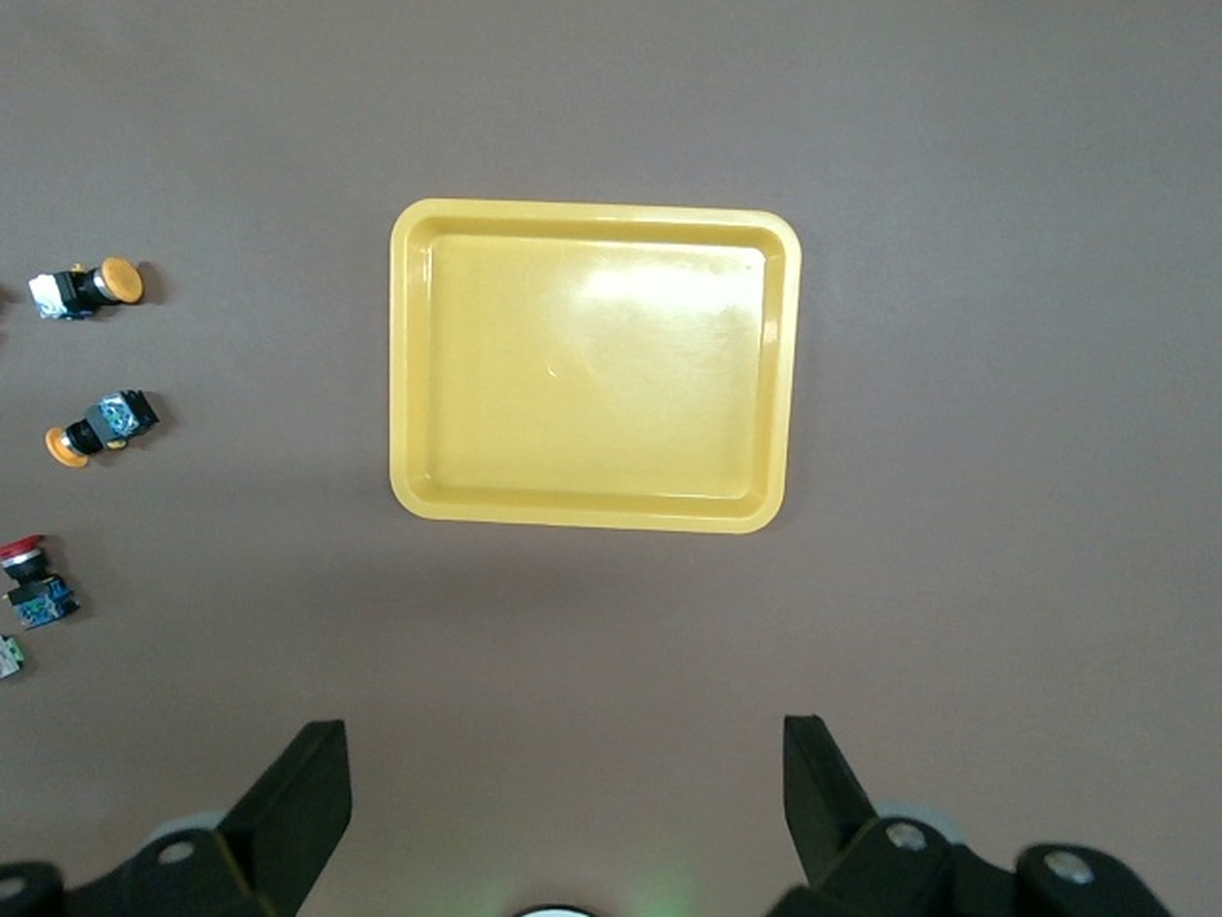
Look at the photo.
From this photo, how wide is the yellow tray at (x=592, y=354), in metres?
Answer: 0.331 m.
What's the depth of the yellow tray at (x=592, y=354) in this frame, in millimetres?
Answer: 635 mm.
